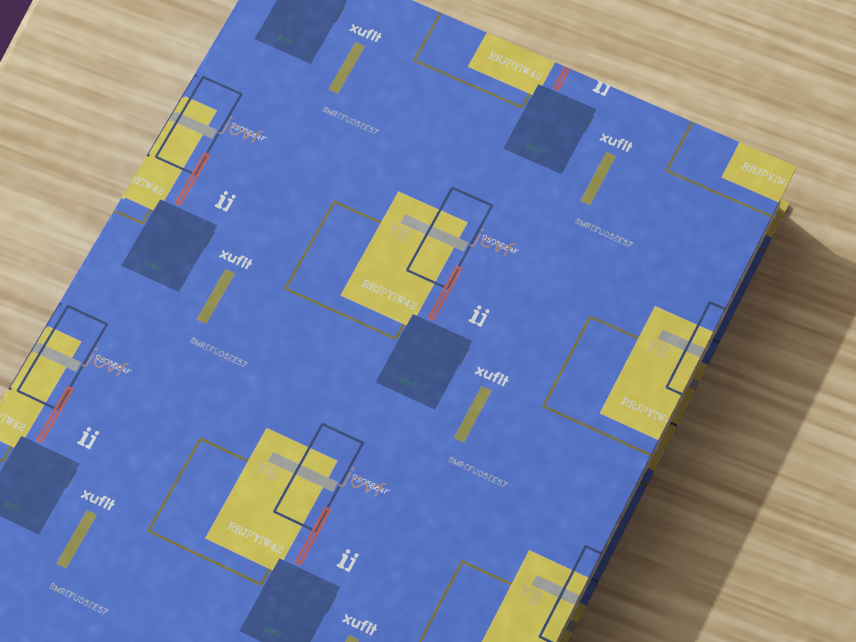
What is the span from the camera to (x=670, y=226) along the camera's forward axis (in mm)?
698

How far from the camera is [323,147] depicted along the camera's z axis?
0.707 meters

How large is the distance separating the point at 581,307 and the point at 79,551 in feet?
0.383

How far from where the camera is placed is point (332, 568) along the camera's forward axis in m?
0.669

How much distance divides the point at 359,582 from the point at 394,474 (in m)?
0.024

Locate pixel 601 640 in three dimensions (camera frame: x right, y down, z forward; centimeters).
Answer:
(3.6, 6.6, 68.2)

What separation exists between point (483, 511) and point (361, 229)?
69mm

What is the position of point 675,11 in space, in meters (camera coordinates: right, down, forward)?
(0.056, -0.070, 0.740)

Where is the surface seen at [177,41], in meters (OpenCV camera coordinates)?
(-0.056, -0.063, 0.739)

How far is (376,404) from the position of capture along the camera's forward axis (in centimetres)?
68.3

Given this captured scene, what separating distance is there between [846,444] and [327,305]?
0.375 ft

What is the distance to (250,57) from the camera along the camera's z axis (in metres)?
0.716

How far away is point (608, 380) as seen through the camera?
68.4 cm

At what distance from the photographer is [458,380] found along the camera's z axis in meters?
0.685

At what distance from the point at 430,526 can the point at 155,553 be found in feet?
0.185

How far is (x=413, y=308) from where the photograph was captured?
0.692 meters

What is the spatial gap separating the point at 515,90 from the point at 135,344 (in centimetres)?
10.0

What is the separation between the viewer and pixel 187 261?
0.697 meters
